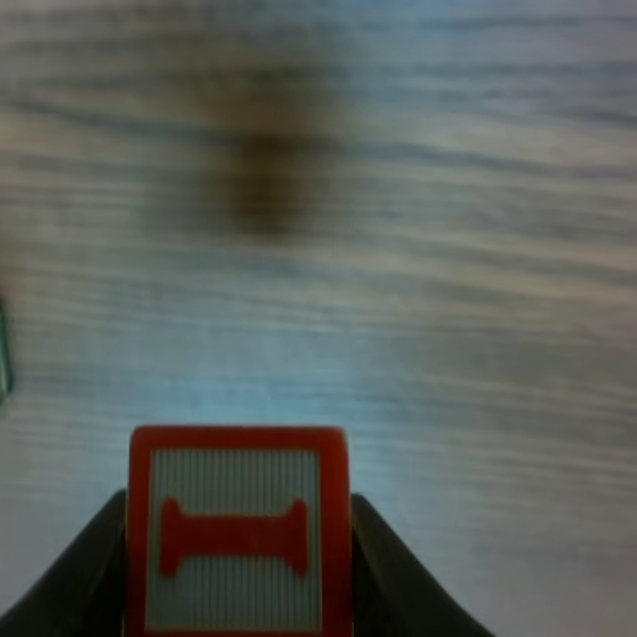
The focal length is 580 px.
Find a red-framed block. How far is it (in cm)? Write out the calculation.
Pixel: (239, 531)
Endpoints: (128, 531), (351, 531)
Apparent span = 351 - 128 = 223 px
Physical span ≈ 3.0 cm
Depth = focal length · physical span / apparent span = 580 · 3.0 / 223 = 7.8 cm
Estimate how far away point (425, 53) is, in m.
0.124
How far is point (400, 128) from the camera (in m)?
0.130
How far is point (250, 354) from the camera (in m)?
0.155
